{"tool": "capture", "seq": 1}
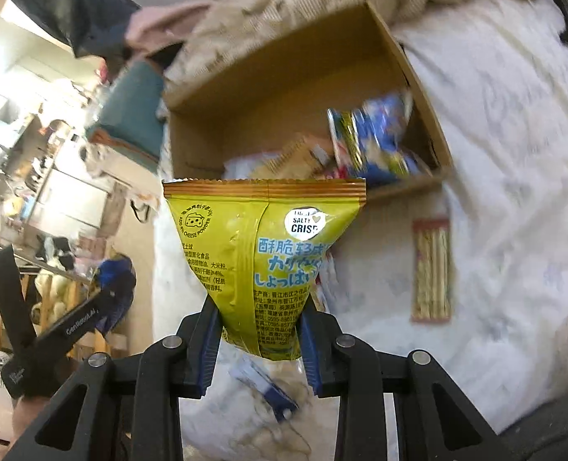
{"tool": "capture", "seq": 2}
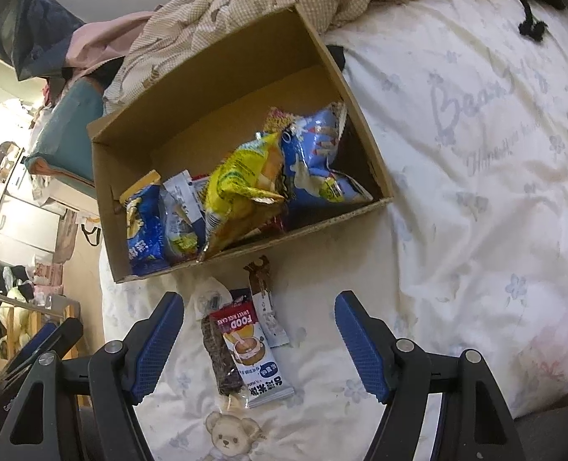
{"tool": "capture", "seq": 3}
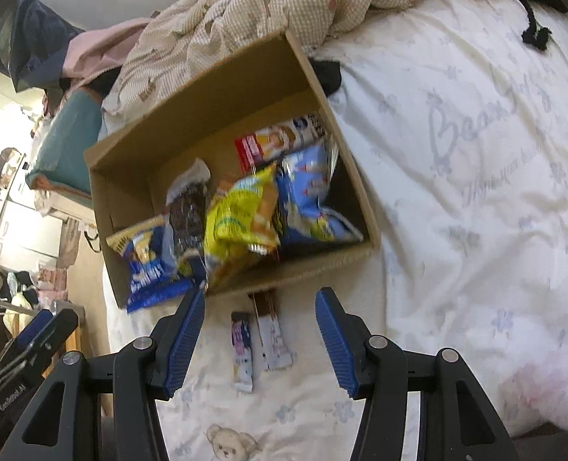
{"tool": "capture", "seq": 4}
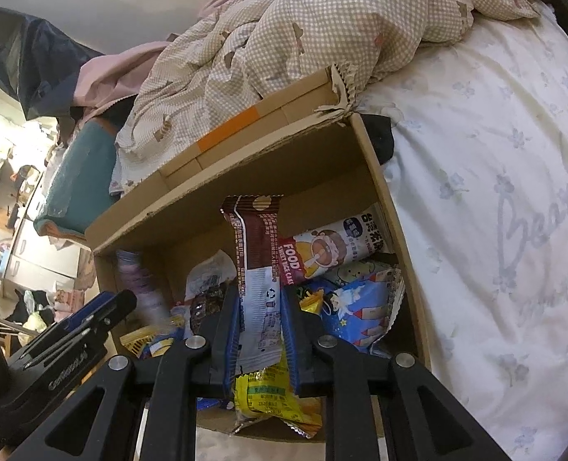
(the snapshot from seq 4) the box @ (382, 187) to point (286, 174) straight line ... 0.080 m
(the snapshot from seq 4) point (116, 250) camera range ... 0.227 m
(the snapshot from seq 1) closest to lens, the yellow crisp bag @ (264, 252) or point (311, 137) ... the yellow crisp bag @ (264, 252)
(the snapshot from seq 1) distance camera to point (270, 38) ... 0.203 m
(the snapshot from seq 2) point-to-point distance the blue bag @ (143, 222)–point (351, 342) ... 0.219 m
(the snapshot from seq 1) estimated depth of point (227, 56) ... 0.529 m
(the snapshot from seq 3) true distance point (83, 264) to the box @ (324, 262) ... 2.004 m
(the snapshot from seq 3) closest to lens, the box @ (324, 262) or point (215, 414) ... the box @ (324, 262)
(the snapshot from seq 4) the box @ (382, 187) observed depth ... 0.111 m
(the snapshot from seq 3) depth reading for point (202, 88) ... 0.195 m
